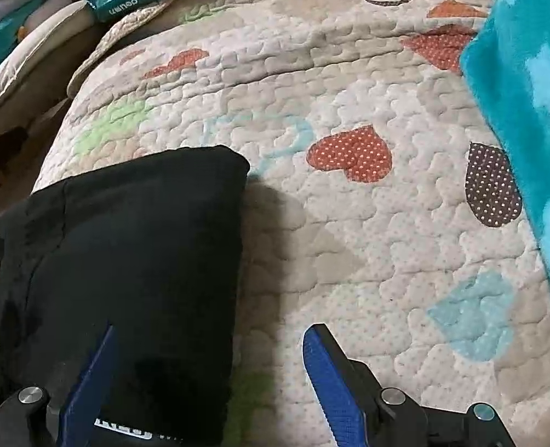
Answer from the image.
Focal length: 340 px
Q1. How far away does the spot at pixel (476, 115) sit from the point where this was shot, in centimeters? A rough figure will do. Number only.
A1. 24

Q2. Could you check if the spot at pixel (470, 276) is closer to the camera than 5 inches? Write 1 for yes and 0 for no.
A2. 0

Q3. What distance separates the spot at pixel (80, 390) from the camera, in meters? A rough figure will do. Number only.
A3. 0.07

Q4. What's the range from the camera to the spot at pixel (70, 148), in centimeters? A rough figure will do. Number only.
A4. 34

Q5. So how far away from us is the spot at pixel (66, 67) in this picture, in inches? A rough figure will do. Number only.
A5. 20

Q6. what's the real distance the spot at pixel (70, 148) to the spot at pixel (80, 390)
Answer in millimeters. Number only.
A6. 360

